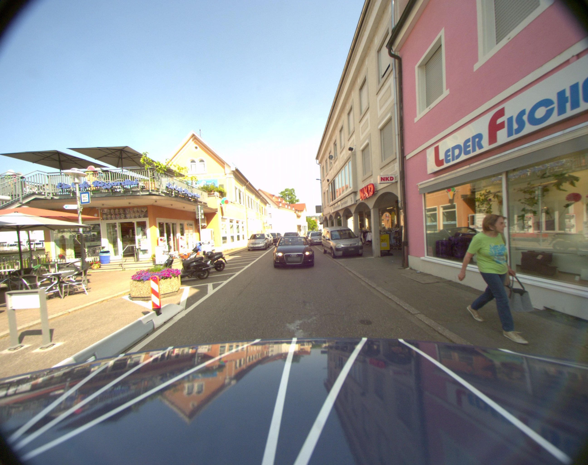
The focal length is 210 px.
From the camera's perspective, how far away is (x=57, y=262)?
11273 millimetres

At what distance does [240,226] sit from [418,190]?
20.7m

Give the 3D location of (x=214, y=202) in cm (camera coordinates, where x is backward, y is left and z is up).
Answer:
(-1716, 672, 269)

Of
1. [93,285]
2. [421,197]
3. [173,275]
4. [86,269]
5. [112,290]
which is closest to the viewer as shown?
[173,275]

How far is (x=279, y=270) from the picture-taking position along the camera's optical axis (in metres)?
9.05

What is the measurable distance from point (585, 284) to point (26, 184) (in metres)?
18.6

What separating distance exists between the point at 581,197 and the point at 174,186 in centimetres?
1510

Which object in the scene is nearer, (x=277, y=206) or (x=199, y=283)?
(x=199, y=283)

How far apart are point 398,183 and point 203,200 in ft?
46.1

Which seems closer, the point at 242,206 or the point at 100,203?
the point at 100,203

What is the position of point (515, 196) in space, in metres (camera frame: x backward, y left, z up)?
(-4.03, -4.30, 0.75)

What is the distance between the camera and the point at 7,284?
7.19 meters

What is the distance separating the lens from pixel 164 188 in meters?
11.2

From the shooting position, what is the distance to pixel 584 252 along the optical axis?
11.2 ft

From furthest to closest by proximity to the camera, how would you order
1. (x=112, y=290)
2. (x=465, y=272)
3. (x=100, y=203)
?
(x=100, y=203) > (x=112, y=290) > (x=465, y=272)

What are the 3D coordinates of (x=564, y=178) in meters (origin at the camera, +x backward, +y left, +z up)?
(-3.90, -5.08, 1.06)

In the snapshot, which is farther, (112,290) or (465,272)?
(112,290)

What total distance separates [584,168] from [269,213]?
5792cm

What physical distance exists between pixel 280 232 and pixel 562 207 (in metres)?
56.9

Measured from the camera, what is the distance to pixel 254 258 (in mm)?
13733

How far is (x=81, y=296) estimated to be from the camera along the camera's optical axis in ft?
21.3

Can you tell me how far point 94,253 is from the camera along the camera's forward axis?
11.7 m

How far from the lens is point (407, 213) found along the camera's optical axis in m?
7.22
